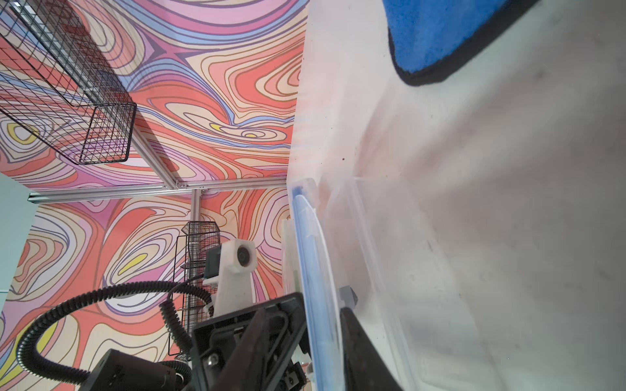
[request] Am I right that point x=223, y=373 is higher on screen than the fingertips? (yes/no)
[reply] No.
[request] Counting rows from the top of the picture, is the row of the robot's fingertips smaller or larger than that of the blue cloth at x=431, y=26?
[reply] Larger.
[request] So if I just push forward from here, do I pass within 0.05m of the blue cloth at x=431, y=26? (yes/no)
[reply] No.
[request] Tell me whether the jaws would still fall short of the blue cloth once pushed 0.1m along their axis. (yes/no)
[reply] No.
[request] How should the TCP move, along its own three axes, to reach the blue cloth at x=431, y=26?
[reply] Right by 0.066m, up by 0.110m, forward by 0.076m.
